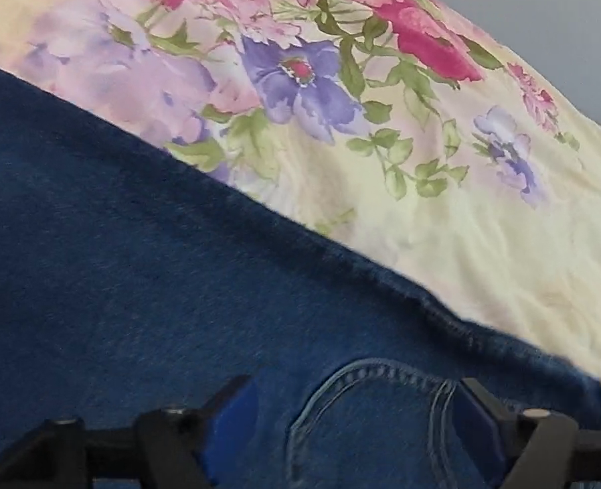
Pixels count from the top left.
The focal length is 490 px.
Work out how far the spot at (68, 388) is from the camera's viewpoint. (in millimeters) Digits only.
176

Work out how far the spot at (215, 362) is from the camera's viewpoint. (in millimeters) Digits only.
212

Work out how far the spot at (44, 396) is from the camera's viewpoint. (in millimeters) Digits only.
170

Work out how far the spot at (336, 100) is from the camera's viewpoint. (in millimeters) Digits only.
354

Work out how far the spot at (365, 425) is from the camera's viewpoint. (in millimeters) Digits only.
221

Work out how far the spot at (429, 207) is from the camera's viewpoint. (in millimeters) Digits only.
329

